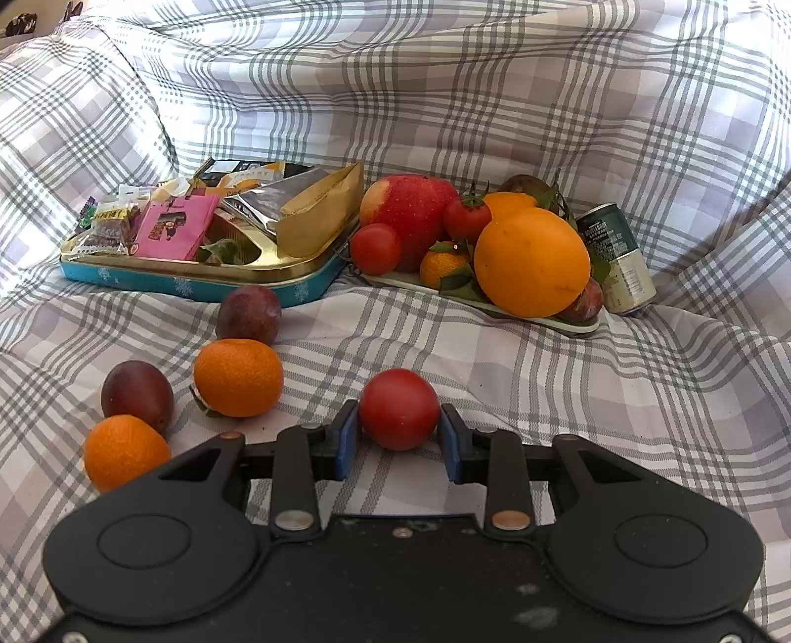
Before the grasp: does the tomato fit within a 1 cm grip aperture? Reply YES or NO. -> NO
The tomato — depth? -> about 12.7 cm
